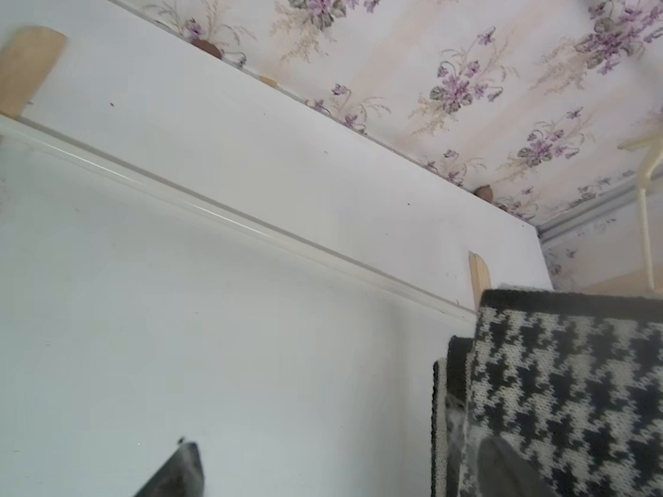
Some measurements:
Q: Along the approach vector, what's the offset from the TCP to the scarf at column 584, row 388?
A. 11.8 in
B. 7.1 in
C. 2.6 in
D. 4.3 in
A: D
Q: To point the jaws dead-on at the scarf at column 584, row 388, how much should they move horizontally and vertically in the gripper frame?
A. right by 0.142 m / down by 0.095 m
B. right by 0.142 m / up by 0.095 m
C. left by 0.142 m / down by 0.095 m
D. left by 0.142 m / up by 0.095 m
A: A
